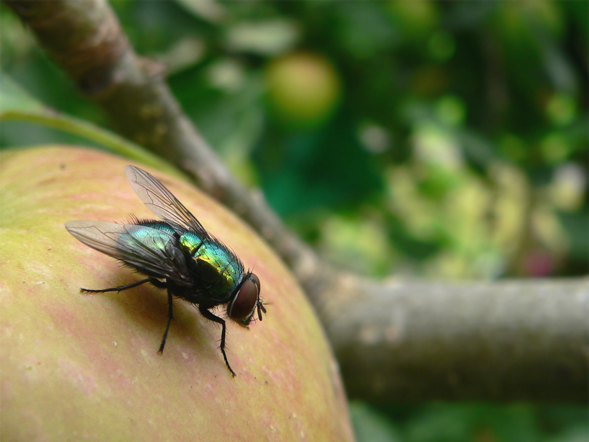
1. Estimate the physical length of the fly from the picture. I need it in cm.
1.1 cm
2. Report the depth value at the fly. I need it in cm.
4.4 cm
